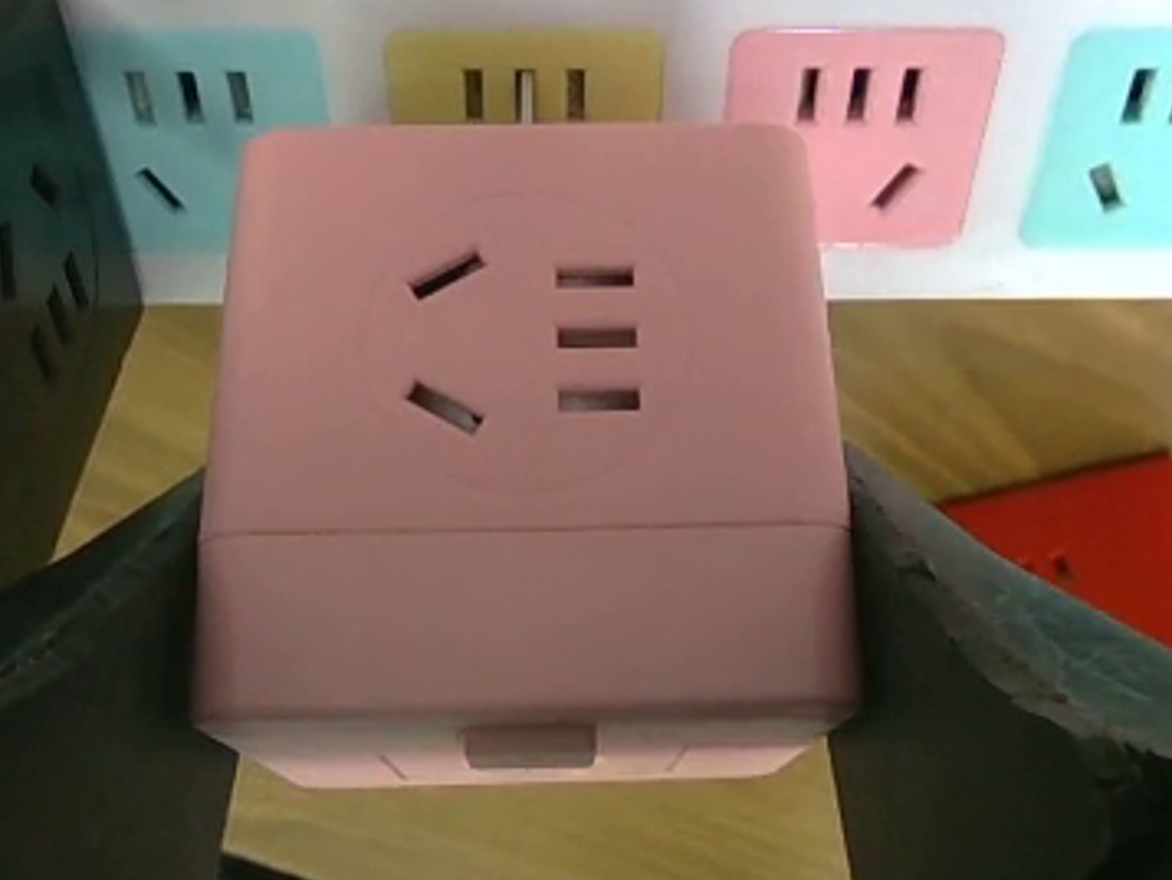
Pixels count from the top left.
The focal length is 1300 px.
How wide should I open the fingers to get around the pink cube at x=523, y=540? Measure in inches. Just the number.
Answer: 2.3
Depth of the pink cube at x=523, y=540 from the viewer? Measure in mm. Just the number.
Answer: 116
